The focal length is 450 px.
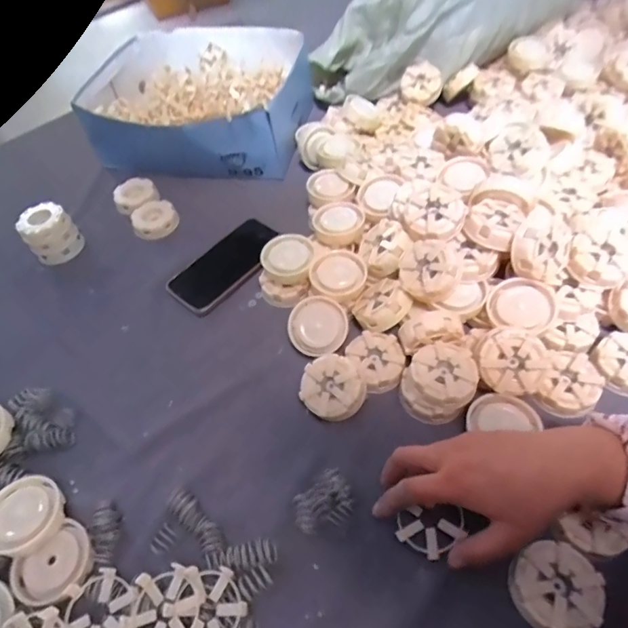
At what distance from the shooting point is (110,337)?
0.56m

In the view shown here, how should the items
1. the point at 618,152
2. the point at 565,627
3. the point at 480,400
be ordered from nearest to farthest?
1. the point at 565,627
2. the point at 480,400
3. the point at 618,152

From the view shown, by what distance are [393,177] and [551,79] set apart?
1.226ft

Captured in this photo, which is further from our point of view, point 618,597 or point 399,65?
point 399,65

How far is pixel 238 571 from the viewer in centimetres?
39.0

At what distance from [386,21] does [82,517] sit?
35.92 inches

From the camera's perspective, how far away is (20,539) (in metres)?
0.40

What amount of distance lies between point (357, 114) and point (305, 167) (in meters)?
0.12

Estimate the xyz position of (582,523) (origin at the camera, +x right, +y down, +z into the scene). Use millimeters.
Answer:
(224, 175, 380)

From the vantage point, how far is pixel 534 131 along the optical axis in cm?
54.2

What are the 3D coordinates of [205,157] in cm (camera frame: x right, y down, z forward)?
(-16.9, -24.5, 70.9)

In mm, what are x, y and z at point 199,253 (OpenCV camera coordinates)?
(-165, -86, 651)

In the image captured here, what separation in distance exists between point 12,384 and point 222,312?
0.26 metres

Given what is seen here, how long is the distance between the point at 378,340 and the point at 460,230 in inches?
6.14

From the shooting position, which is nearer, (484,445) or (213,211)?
(484,445)

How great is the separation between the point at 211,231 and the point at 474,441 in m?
0.47

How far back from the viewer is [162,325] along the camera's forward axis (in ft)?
1.85

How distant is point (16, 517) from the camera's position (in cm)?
40.9

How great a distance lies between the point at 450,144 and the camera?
60.6cm

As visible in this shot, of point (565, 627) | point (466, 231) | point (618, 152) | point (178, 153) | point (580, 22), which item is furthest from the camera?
point (580, 22)

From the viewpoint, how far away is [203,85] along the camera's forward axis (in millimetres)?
707

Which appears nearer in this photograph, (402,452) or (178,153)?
(402,452)

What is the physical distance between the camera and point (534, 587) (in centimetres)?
35.5
